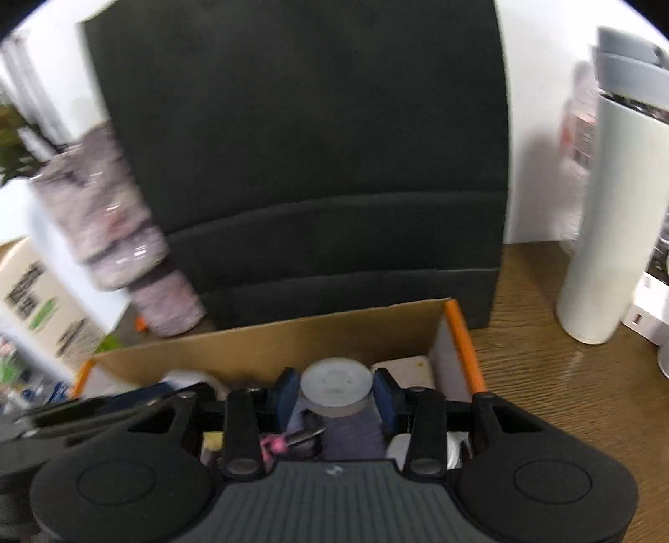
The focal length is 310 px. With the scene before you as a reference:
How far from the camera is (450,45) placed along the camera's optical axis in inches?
4.06

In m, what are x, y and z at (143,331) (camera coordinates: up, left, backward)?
(-0.039, 0.250, -0.346)

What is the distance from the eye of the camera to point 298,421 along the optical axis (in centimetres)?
20.1

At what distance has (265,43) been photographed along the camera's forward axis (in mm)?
119

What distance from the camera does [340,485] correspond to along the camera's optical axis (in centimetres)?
5.1

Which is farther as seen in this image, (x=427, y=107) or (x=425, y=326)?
(x=425, y=326)

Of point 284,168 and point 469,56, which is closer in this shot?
point 469,56

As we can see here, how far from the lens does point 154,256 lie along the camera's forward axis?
247mm

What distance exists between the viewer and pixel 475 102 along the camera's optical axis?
0.401 ft

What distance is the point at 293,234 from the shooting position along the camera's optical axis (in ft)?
0.690

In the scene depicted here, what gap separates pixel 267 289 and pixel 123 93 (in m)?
0.192

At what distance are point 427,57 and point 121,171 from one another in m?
0.241

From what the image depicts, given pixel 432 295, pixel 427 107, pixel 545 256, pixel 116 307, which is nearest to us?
pixel 427 107

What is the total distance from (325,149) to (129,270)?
0.685 ft

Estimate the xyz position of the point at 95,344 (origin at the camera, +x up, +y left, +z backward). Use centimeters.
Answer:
(-4.9, 26.9, -26.8)

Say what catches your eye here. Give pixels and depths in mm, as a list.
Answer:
- wooden desk (564,396): 181 mm
- box (464,342): 160 mm
- grey-capped bottle (336,386): 130 mm
- white tumbler (598,217): 143 mm

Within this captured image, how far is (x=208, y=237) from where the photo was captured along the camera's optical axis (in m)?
0.218

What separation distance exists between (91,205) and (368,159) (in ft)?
0.738
